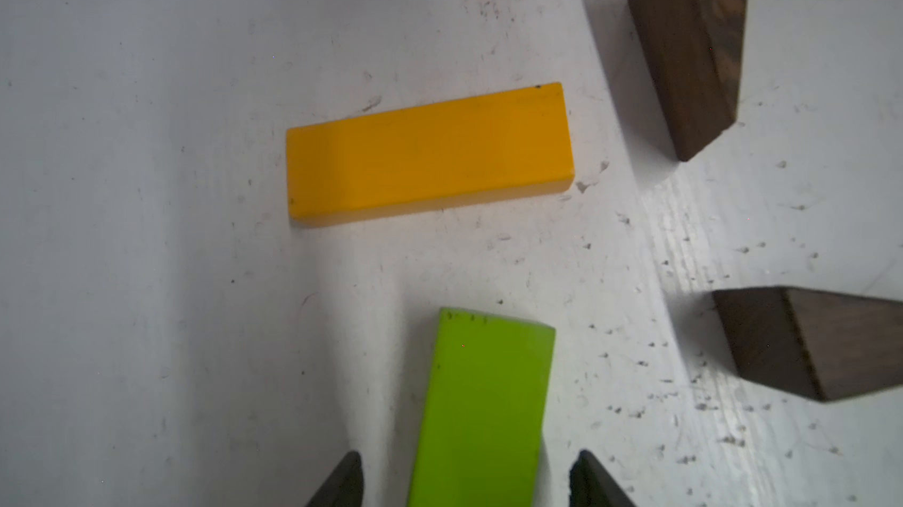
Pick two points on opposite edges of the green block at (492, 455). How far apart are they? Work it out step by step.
Physical size ~ 3.1 cm
Edge pixels: (418, 443), (538, 463)
Size in pixels = sqrt((538 - 418)**2 + (463 - 443)**2) = 122 px
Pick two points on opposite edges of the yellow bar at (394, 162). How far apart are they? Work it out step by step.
Physical size ~ 9.0 cm
Edge pixels: (286, 179), (570, 135)
Size in pixels = sqrt((570 - 286)**2 + (179 - 135)**2) = 287 px
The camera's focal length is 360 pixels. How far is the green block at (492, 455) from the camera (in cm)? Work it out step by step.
Distance from the camera = focal length * physical size / size in pixels = 360 * 3.1 / 122 = 9.1 cm
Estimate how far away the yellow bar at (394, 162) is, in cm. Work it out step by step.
Distance from the camera = focal length * physical size / size in pixels = 360 * 9.0 / 287 = 11.3 cm
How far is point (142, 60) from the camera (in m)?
0.147
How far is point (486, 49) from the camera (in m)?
0.129
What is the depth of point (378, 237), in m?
0.126
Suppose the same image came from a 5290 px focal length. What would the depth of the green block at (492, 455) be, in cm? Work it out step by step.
Distance from the camera = focal length * physical size / size in pixels = 5290 * 3.1 / 122 = 134.4 cm
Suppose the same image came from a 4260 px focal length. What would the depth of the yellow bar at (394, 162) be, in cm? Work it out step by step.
Distance from the camera = focal length * physical size / size in pixels = 4260 * 9.0 / 287 = 133.6 cm
